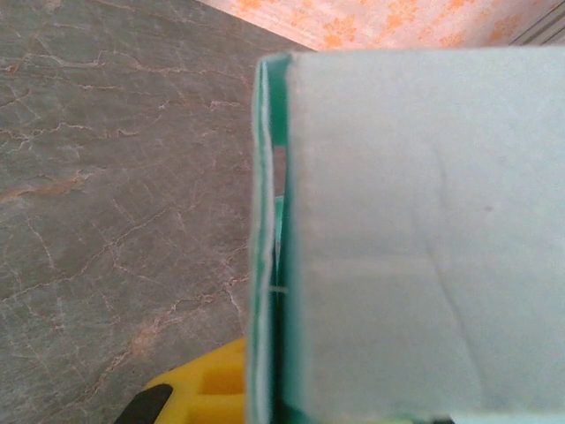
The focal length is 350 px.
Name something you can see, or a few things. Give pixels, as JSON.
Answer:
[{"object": "paper box", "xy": [415, 222]}]

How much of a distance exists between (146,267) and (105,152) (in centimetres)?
8.3

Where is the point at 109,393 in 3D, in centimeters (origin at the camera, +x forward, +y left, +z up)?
(16.6, 8.1, -8.7)

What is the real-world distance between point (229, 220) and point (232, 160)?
0.059 metres

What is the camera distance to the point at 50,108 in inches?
8.65

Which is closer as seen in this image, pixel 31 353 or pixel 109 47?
pixel 31 353

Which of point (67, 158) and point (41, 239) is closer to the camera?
point (41, 239)

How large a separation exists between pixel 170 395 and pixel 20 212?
17.1 cm

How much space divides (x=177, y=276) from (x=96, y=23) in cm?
21.9

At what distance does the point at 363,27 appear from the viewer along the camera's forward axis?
485 millimetres

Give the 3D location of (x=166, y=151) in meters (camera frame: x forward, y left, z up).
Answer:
(0.256, 0.082, 0.045)

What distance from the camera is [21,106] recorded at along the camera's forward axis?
209mm

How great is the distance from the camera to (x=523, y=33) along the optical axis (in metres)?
0.597

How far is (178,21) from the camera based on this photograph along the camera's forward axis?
34.1cm

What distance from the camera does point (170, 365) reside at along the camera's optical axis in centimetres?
18.8

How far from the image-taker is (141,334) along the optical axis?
0.187 meters

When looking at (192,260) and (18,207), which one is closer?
(18,207)

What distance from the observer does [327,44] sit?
492 millimetres
